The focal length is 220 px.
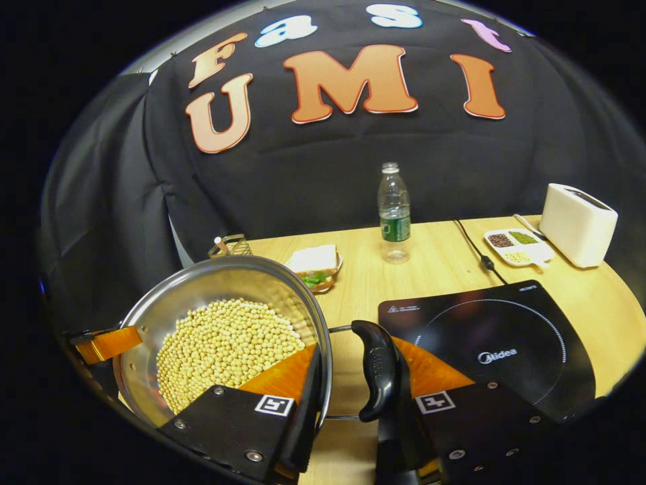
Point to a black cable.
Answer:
(474, 248)

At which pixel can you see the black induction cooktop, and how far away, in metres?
(491,337), 0.168 metres

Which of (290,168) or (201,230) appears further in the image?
(201,230)

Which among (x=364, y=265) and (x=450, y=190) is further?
(x=450, y=190)

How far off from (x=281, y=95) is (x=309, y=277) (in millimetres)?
587

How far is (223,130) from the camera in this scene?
0.574 m

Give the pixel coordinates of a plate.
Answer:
(339, 263)

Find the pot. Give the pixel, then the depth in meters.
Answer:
[222,279], 0.240 meters

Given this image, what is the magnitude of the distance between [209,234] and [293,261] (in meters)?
0.611

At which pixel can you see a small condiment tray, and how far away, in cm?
(517, 244), 33.7 cm

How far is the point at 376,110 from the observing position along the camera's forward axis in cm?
47.9

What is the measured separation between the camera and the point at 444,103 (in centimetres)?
41.6

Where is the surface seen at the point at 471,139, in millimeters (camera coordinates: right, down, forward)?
(431, -363, 456)

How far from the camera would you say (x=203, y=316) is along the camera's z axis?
230 mm

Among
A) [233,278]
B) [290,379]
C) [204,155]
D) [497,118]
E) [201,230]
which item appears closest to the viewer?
[290,379]

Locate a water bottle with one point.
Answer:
[394, 212]

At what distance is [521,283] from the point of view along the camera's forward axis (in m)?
0.216

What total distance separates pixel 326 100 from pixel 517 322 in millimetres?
695

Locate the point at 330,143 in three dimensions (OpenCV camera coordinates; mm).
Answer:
(12, -328, 569)

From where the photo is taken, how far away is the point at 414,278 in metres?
0.379

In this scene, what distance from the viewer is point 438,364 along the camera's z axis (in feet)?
0.270

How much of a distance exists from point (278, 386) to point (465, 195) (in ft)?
2.378

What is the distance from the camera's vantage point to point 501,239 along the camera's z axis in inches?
14.70
